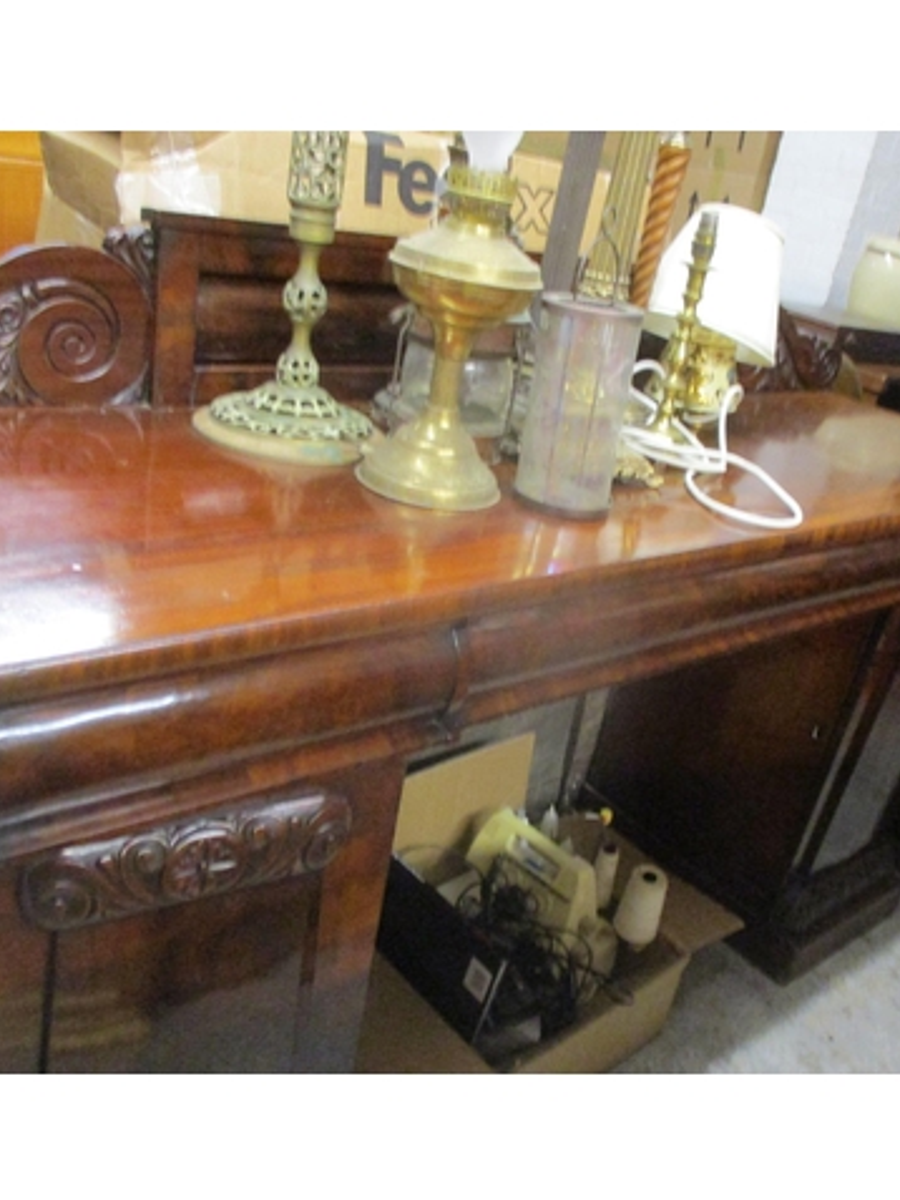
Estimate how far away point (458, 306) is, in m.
0.72
